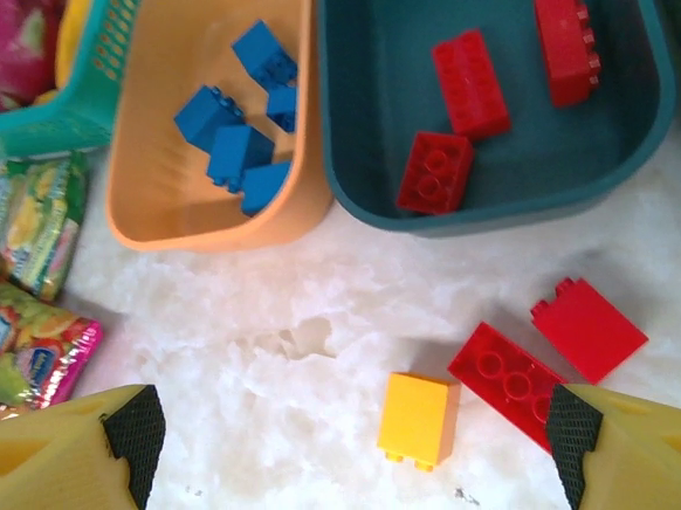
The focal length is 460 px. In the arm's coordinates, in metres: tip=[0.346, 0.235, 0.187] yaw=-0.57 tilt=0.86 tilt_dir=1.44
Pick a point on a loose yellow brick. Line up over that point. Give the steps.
Loose yellow brick: at (418, 419)
Where the gripper would land: (494, 392)
Error right in the picture ≈ -0.036 m
Error up in the picture ≈ -0.012 m
Picture right, in the arm's axes = (cos(yaw), sin(yaw)) = (cos(-0.57), sin(-0.57)) = (0.842, -0.540)
Picture up, in the arm's axes = (-sin(yaw), cos(yaw)) = (0.540, 0.842)
Move = error right × picture right + error up × picture up = -0.036 × (0.842, -0.540) + (-0.012) × (0.540, 0.842) = (-0.037, 0.009) m
New position = tip + move = (0.346, 0.235) + (-0.037, 0.009) = (0.309, 0.244) m
Distance to move = √((-0.037)² + 0.009²) = 0.038 m
Already lined up (within 0.02 m)? 0.038 ≥ 0.02, so no
